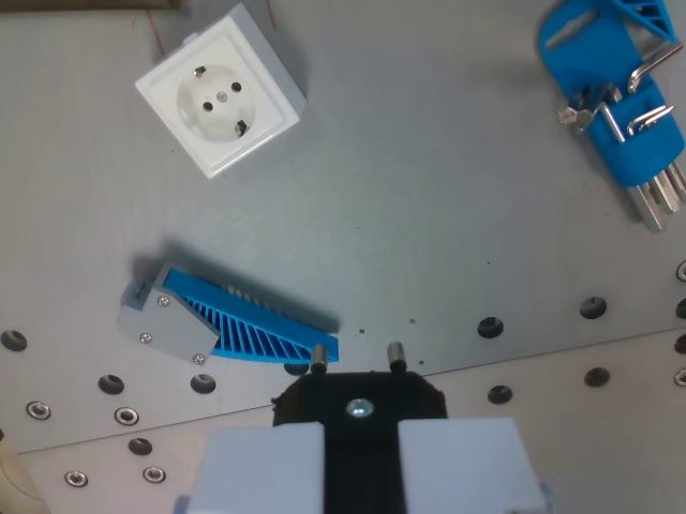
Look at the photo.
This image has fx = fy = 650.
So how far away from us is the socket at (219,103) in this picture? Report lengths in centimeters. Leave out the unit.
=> 34.7
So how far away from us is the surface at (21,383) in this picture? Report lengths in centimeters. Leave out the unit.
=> 47.0
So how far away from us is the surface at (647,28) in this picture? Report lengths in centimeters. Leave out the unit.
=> 34.5
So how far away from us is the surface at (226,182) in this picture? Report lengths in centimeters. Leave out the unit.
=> 40.4
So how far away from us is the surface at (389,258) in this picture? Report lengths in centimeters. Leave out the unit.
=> 43.1
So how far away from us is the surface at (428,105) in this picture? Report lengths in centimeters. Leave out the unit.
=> 38.5
